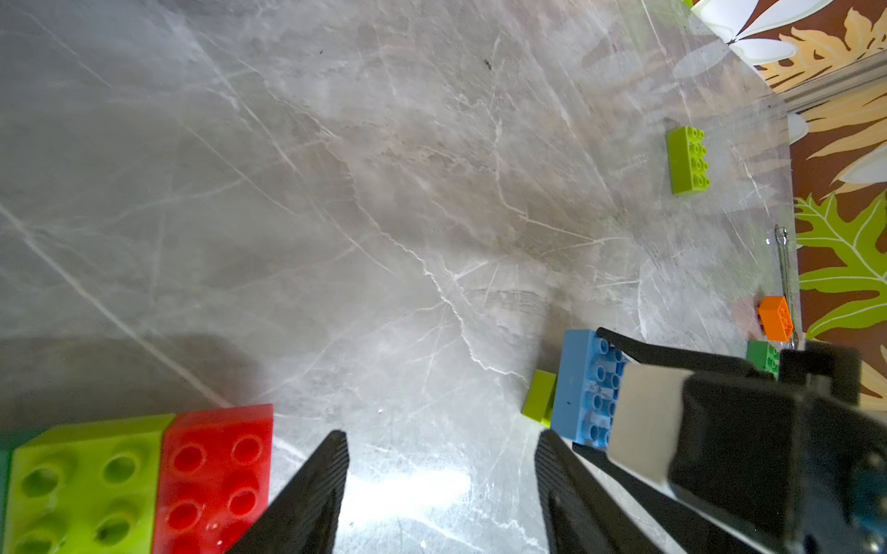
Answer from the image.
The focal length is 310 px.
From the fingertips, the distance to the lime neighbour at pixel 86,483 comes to 10 centimetres.
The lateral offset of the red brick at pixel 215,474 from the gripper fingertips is 8 centimetres left.
